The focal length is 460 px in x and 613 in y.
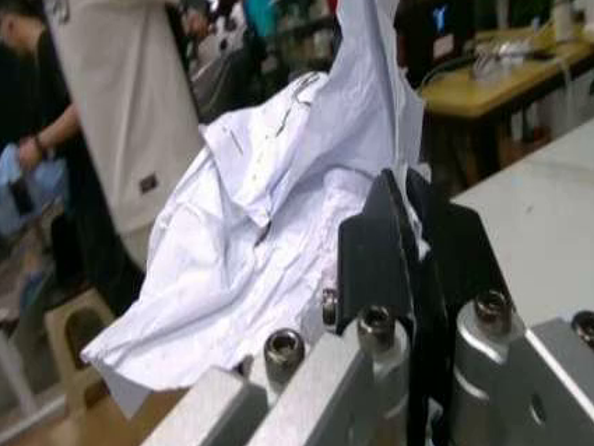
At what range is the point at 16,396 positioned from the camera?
245.1 centimetres

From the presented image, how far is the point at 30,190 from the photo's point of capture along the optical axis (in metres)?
2.135

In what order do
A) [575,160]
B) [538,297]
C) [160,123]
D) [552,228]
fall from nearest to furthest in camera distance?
[538,297] → [552,228] → [575,160] → [160,123]

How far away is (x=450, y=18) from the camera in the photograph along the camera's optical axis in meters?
1.794

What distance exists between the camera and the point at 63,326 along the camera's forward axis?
234.0cm

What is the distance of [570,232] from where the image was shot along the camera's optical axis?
62.8cm

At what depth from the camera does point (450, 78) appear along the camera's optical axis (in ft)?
5.587

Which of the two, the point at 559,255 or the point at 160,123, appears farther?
the point at 160,123

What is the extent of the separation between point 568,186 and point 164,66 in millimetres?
1002

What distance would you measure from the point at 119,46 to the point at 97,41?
0.051 m

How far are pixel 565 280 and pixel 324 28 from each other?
2951mm

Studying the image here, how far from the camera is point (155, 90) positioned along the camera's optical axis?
4.056ft

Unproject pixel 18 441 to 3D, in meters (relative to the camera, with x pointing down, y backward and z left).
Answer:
(0.777, -2.358, 1.314)

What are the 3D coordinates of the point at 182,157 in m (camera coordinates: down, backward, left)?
(-0.136, -1.278, 0.307)

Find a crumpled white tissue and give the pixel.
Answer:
(263,207)

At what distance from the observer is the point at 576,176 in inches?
29.30

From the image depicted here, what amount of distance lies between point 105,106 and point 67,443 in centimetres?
144.5

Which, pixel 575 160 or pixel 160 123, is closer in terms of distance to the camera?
pixel 575 160
